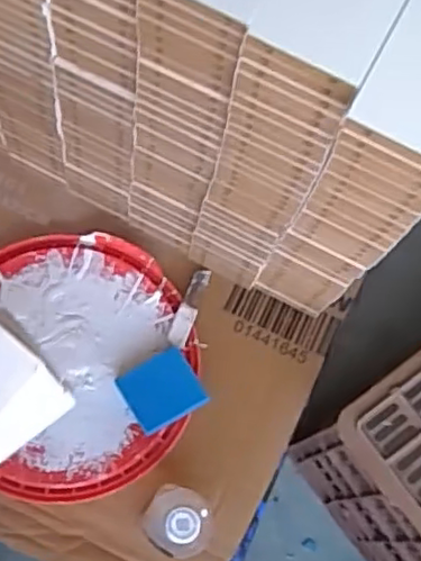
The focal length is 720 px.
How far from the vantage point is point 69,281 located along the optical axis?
0.82 m

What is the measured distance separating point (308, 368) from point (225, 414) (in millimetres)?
111

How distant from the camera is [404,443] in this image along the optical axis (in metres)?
0.71

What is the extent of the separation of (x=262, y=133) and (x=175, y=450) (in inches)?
14.75

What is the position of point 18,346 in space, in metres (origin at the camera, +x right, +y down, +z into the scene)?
(-0.124, 0.043, 0.458)

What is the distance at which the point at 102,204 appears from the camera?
84.2 cm

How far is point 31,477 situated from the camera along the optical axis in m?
0.74

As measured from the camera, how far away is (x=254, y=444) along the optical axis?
2.561ft

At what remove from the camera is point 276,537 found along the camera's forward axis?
89.7 cm

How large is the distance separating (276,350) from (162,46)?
1.310ft

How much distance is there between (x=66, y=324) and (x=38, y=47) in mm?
305

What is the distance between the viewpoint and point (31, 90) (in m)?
0.69

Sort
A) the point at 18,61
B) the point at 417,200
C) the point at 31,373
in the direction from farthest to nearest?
the point at 18,61 > the point at 417,200 > the point at 31,373

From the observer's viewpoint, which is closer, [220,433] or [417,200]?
[417,200]

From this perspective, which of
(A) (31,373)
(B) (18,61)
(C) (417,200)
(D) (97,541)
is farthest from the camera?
(D) (97,541)

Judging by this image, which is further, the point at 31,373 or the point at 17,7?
the point at 17,7

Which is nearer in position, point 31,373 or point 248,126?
point 31,373

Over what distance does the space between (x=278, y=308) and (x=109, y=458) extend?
0.858ft

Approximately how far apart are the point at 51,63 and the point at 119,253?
25.4 centimetres

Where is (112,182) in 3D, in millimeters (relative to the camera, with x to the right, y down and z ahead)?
(-108, -106, 790)

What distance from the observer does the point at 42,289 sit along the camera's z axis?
0.81 m

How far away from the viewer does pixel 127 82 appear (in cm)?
61.0

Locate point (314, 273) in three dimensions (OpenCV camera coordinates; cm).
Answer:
(10.4, -0.6, 72.5)
